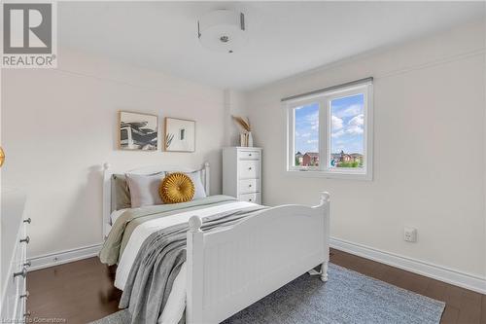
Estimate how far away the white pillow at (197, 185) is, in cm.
305.2
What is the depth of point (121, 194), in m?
2.67
